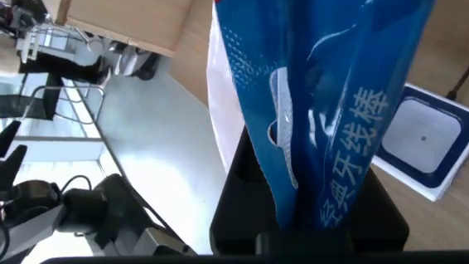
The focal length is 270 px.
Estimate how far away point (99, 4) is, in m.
0.588
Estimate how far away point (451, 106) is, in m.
0.276
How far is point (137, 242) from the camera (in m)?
0.466
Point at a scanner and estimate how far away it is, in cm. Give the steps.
Location: (427, 134)
Opposite edges: (412, 187), (449, 100)
Size in the image = sqrt((449 - 412)^2 + (187 - 100)^2) = 95 px
Real size: about 10.0 cm
Depth = focal length * real size / size in the image = 270 * 10.0 / 95 = 28.4 cm
